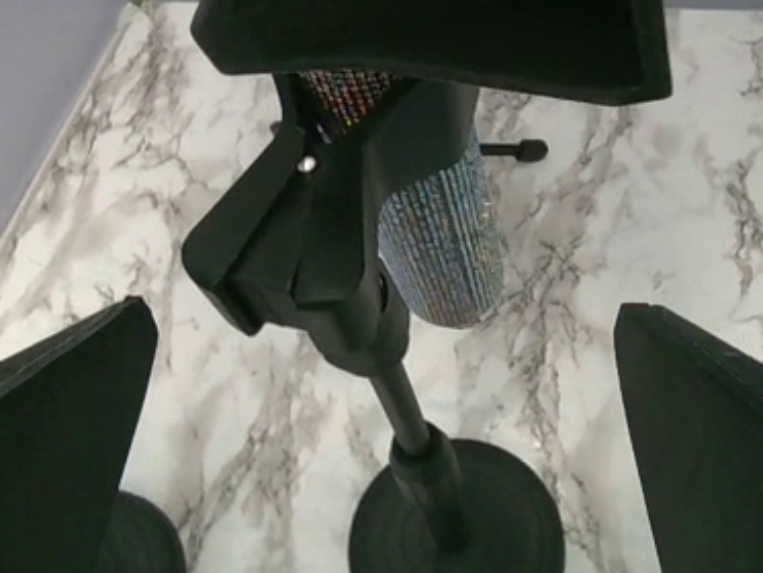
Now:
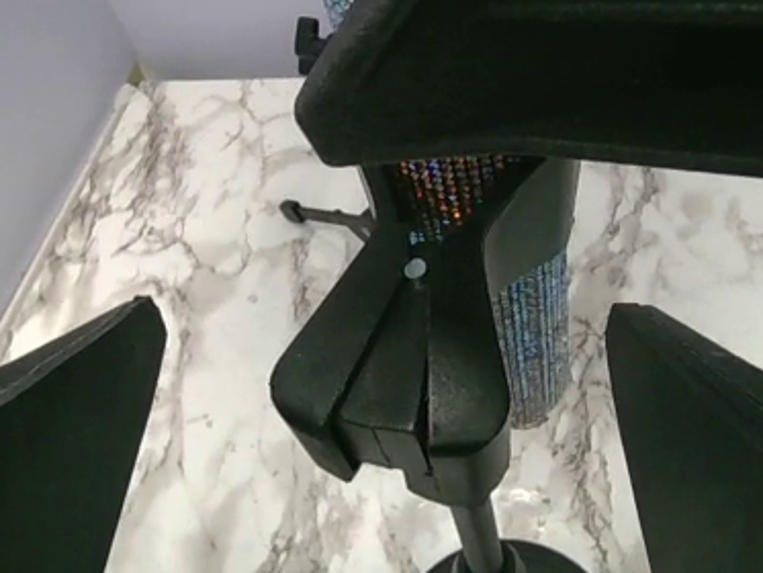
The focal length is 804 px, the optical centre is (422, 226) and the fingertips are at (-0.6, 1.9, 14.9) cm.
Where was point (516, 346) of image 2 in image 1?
[435, 248]
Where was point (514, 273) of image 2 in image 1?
[407, 175]
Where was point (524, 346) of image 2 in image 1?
[443, 249]
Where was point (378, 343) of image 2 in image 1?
[271, 223]
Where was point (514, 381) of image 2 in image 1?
[439, 278]
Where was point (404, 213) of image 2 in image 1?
[305, 120]
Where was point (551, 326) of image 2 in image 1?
[468, 233]
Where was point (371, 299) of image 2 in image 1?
[267, 187]
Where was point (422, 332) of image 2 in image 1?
[305, 214]
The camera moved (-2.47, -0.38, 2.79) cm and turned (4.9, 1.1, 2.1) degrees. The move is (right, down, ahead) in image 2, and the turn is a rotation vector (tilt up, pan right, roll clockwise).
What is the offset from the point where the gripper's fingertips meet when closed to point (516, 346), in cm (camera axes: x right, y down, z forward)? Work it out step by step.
Match in image 1: (435, 248)
Lens distortion: small
Without the rotation = (435, 248) rotated by (-4.9, -1.1, -2.1) degrees = (422, 317)
Shift in x = 422 - 516 = -94 px
Pixels from centre = 422 - 422 = 0 px
Depth = (focal length × move right - pixels from centre × move ahead) / shift = (804 × (-2.47) - 0 × 2.79) / (-94) = (-1985.88 - 0) / (-94) = -1985.88 / (-94) = 21.1 cm
Right of the camera = (x - centre x) × depth / focal length = (516 - 422) × 21.1 / 804 = 2.5 cm
Down from the camera = (y - centre y) × depth / focal length = (346 - 226) × 21.1 / 804 = 3.1 cm
From the fingertips = (right, down, depth) - fingertips = (2.5, 3.1, 21.1) - (-0.6, 1.9, 14.9) = (3.1, 1.2, 6.2) cm
Between the fingers? no
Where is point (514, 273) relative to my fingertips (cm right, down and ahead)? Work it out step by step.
Match in image 1: (407, 175)
Lens distortion: small
Without the rotation = (407, 175) rotated by (-4.9, -1.1, -2.1) degrees = (391, 245)
Shift in x = 391 - 514 = -123 px
Pixels from centre = 391 - 422 = -31 px
Depth = (focal length × move right - pixels from centre × move ahead) / shift = (804 × (-2.47) - (-31) × 2.79) / (-123) = (-1985.88 - (-86.49)) / (-123) = -1899.39 / (-123) = 15.4 cm
Right of the camera = (x - centre x) × depth / focal length = (514 - 422) × 15.4 / 804 = 1.8 cm
Down from the camera = (y - centre y) × depth / focal length = (273 - 226) × 15.4 / 804 = 0.9 cm
From the fingertips = (right, down, depth) - fingertips = (1.8, 0.9, 15.4) - (-0.6, 1.9, 14.9) = (2.4, -1.0, 0.5) cm
Between the fingers? maybe
